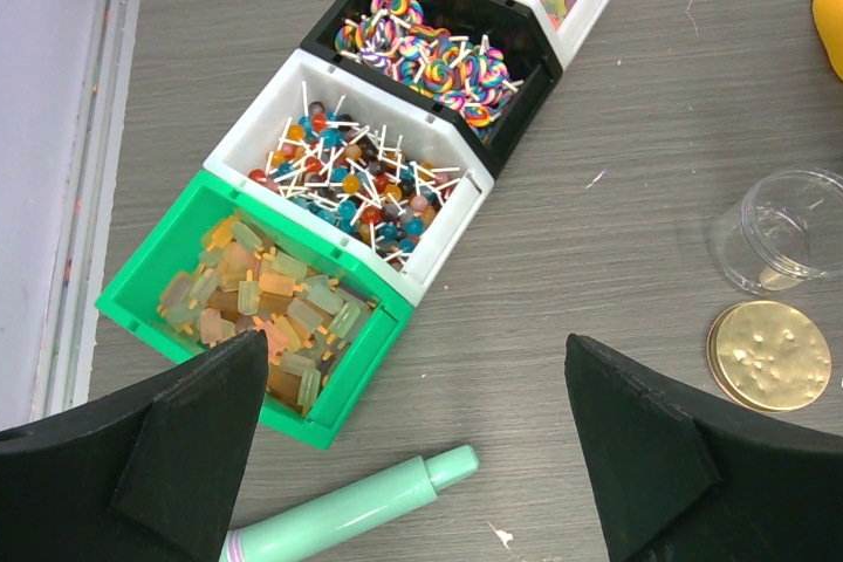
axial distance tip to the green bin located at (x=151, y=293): 6 inches
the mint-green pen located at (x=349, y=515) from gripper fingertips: 9 inches
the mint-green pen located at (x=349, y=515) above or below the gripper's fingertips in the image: below
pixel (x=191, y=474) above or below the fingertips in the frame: below
